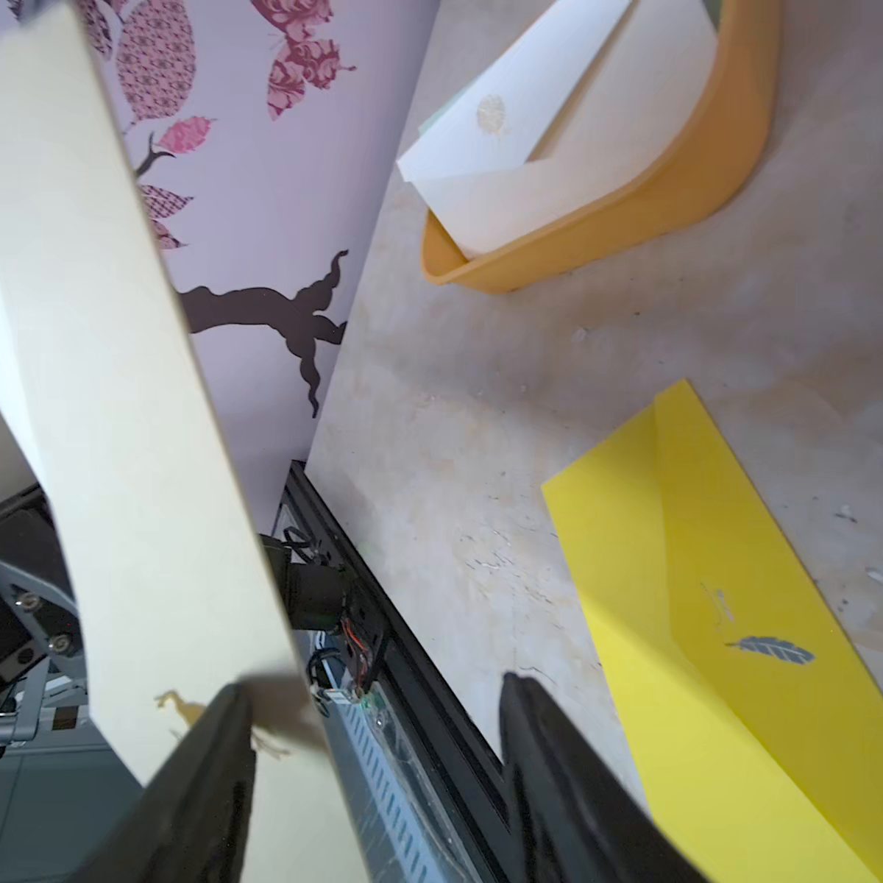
the yellow envelope near (789, 780) approach-axis distance ahead of gripper:
0.055 meters.
the yellow envelope near (789, 780) lateral side vs the fingertips:
Right.
the cream envelope near (578, 108) left-right relation to gripper:
Right.
fingertips to the cream envelope near (578, 108) along approach axis:
0.264 meters.
